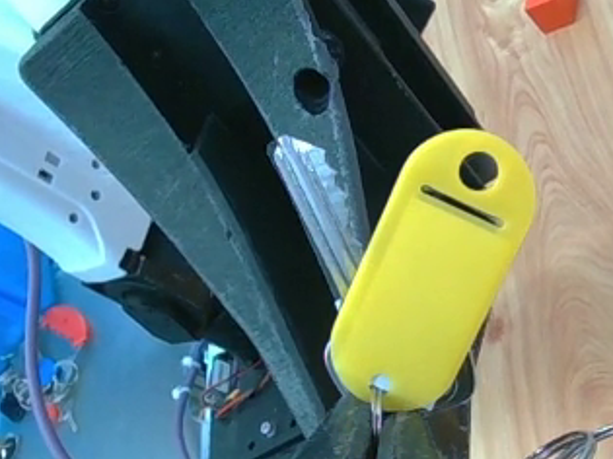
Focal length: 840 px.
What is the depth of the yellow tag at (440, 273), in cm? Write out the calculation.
True size ≈ 2.2 cm
Endpoints: (371, 240), (494, 299)
Size in the image = √((494 − 371)² + (299 − 240)²) = 136 px
Distance from the camera = focal length × true size / size in the image = 840 × 2.2 / 136 = 13.6 cm
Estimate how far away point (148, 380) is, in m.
0.705
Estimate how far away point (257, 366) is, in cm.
60.4
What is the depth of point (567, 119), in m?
0.516
